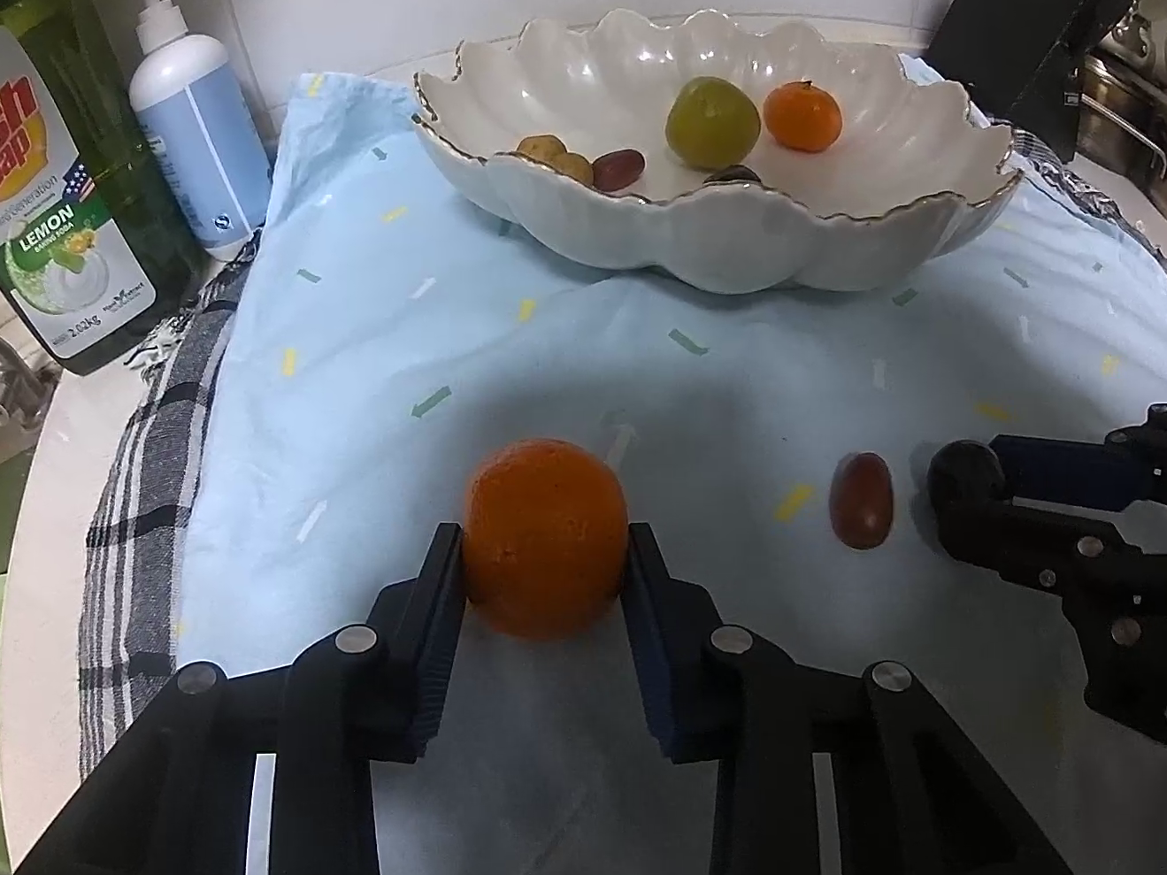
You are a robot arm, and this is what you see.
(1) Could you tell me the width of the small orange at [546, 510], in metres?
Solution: 0.034 m, roughly.
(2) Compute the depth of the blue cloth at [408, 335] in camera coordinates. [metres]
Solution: Close to 0.202 m.
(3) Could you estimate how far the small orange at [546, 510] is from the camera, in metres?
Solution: Its depth is about 0.106 m.
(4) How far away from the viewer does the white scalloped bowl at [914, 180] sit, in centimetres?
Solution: 21.2 cm, roughly.
